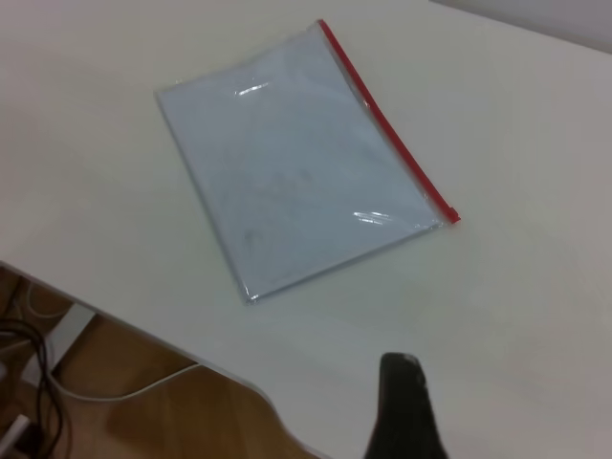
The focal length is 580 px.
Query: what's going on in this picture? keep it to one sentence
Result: a see-through pouch with a red zip along one side lies flat on a white table, with some cables and a brown floor visible below the table edge.
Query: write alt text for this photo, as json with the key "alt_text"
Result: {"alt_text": "a clear plastic sleeve with a red zip edge lying on a white table"}
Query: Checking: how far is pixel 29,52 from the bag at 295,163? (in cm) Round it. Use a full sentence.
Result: Measured point to point, pixel 29,52 and the bag at 295,163 are 38 cm apart.
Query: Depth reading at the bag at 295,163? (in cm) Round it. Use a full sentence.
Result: The camera sees the bag at 295,163 at a depth of 64 cm.
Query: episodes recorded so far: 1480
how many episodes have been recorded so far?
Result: 1480 episodes
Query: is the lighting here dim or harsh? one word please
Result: dim
